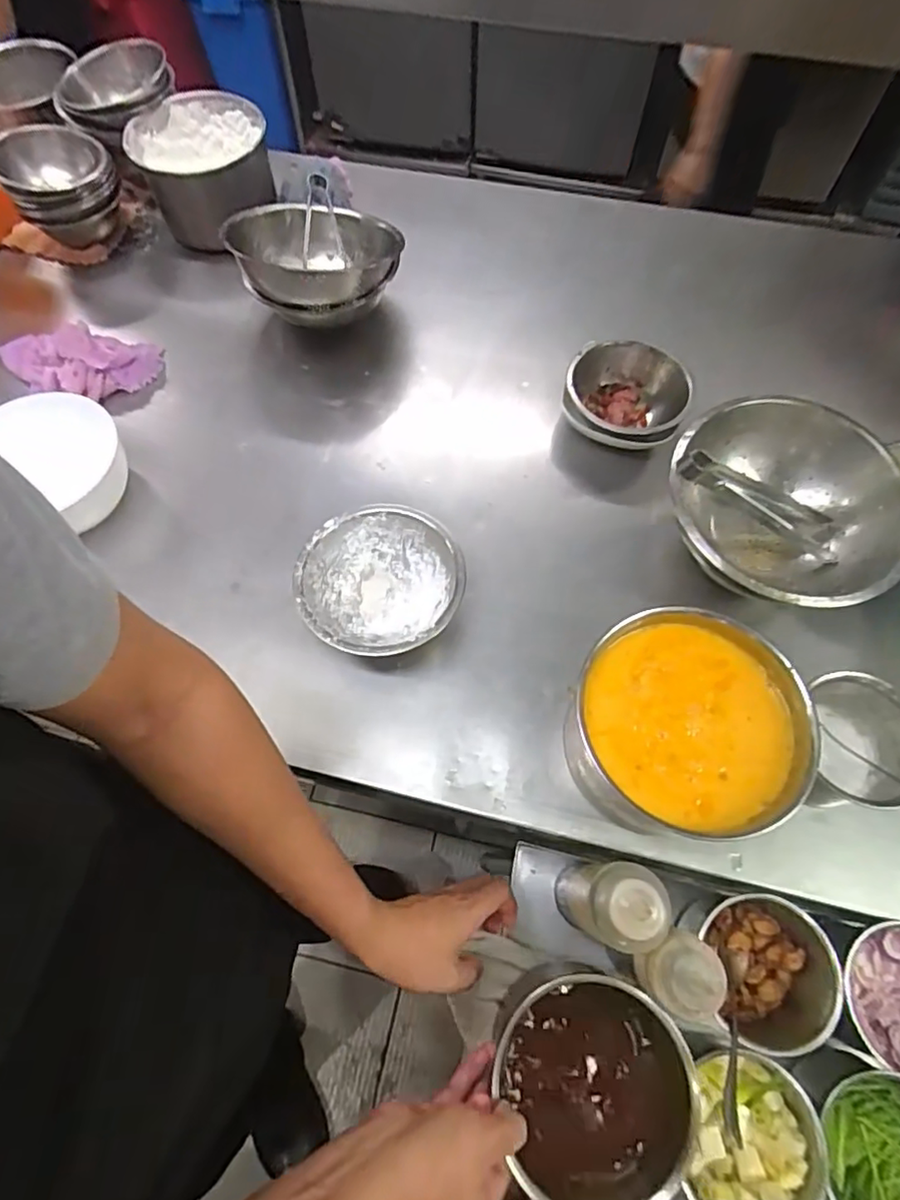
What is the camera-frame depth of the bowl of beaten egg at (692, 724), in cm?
55.1
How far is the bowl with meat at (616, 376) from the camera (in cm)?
74.8
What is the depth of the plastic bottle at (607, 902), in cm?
51.7
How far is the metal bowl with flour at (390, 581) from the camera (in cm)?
64.0
